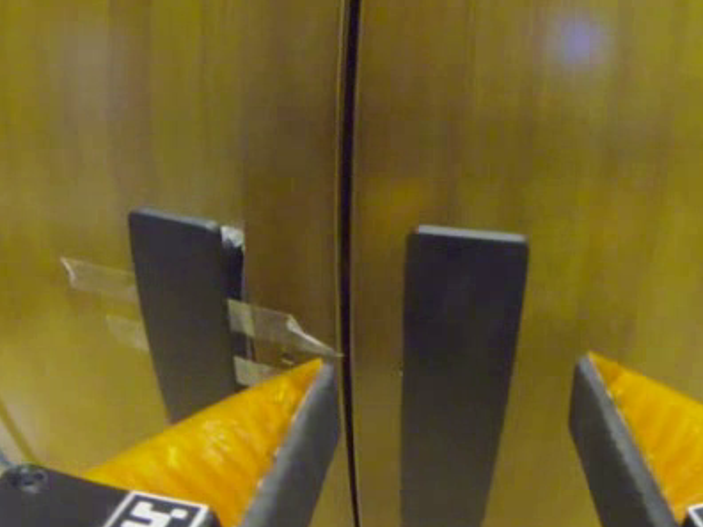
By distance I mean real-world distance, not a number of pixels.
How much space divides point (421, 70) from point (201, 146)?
0.078 m

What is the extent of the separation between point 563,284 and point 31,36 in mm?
215

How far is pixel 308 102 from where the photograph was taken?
159mm

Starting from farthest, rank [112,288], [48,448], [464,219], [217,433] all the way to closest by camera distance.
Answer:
[48,448], [112,288], [464,219], [217,433]

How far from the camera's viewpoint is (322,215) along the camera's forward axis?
176 millimetres

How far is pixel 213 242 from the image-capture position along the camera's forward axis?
149 millimetres

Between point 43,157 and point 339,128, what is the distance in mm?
127

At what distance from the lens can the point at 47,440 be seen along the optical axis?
1.048 feet

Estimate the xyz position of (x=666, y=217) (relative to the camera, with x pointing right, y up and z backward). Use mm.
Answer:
(90, 12, -144)

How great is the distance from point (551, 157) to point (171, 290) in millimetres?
118

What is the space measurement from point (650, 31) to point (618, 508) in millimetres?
133

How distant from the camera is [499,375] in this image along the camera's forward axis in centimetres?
16.8

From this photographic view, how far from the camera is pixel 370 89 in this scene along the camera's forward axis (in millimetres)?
151

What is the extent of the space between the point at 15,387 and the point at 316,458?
25.5cm

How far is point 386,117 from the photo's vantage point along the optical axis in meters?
0.153

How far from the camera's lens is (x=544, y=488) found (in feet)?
0.696

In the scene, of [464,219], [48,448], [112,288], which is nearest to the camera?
[464,219]

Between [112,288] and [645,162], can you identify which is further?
[112,288]

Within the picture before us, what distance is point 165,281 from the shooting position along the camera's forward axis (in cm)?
16.2

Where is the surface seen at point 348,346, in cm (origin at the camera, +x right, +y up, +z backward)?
(-0.2, -3.4, -19.9)

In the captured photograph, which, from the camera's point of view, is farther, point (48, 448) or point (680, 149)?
point (48, 448)

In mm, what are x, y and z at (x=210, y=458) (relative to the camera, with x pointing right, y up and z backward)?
(-32, -49, -115)

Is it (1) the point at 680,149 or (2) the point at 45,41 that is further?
(2) the point at 45,41
